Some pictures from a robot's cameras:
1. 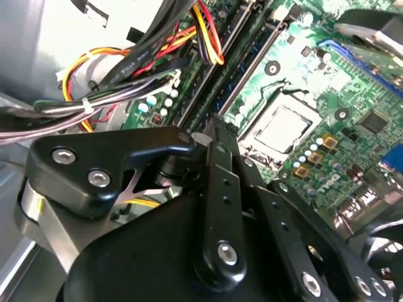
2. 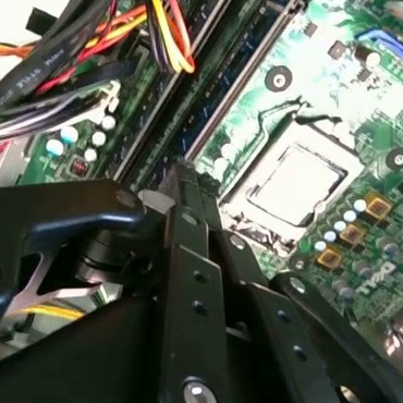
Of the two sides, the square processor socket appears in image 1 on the right.
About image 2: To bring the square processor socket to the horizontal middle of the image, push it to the left.
